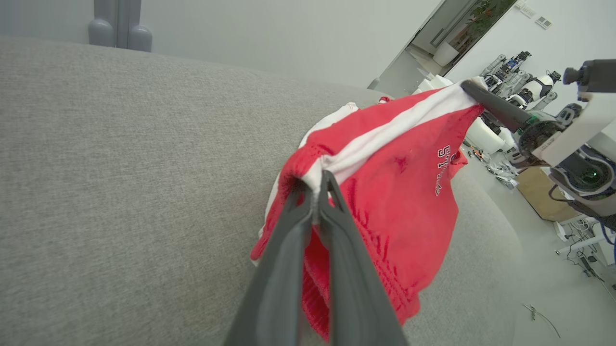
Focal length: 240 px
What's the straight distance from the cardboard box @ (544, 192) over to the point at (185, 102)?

Estimated: 261.0 centimeters.

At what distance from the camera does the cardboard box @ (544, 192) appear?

Estimated at 182.4 centimeters.

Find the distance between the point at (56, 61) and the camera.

Roughly 17.7 centimeters from the viewpoint.

